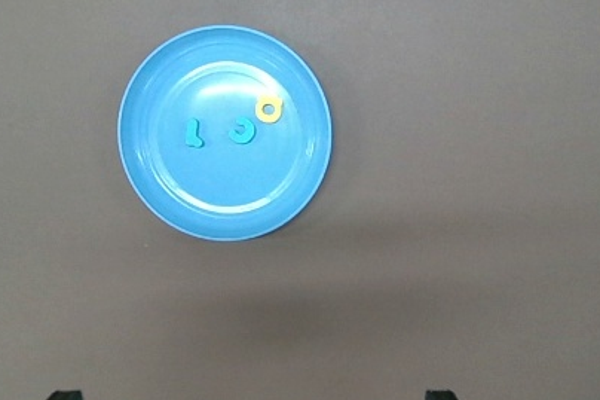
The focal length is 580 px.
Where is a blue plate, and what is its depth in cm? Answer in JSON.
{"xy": [223, 125], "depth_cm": 54.6}
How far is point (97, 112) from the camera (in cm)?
55.5
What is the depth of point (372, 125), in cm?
54.7
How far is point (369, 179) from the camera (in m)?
0.553
